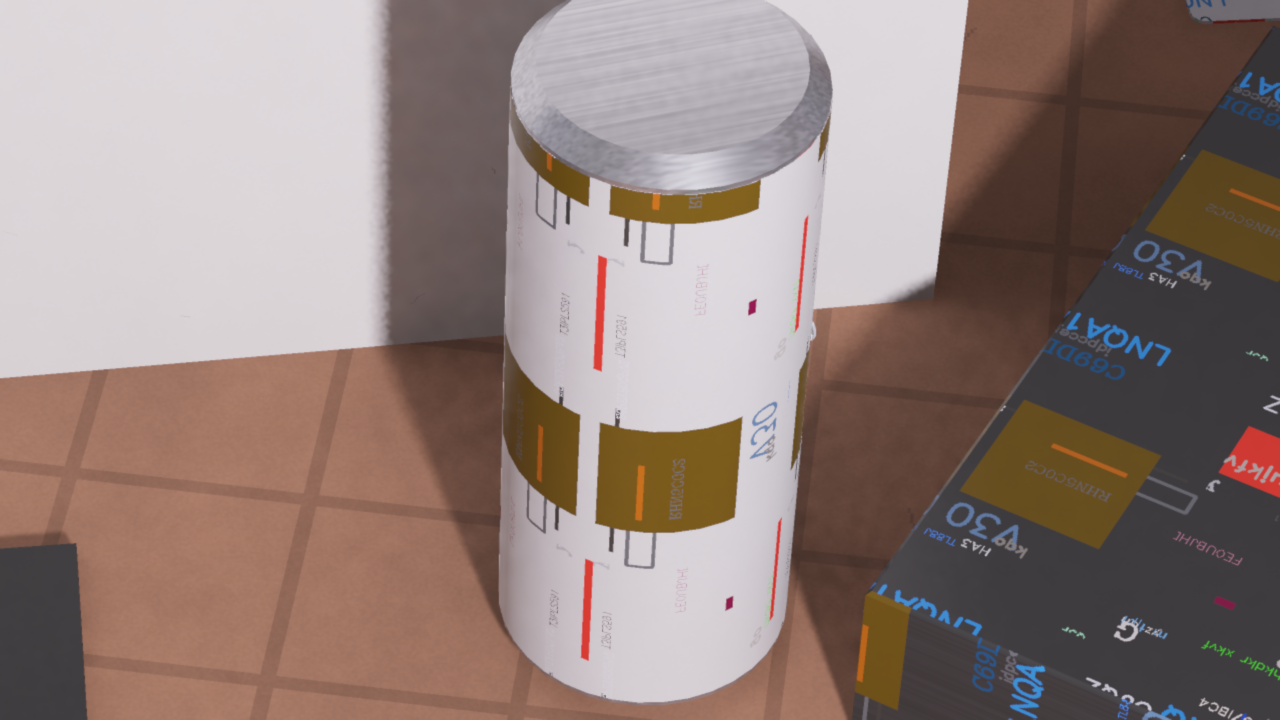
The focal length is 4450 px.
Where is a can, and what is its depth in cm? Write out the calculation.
Location: (657, 338)
Edge pixels: (504, 348), (808, 355)
Size in the image = sqrt((808 - 504)^2 + (355 - 348)^2) = 304 px
Actual size: about 5.2 cm
Depth = focal length * actual size / size in the image = 4450 * 5.2 / 304 = 76.1 cm
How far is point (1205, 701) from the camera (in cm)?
76.4
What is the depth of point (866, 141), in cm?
85.3
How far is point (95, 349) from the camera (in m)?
0.86
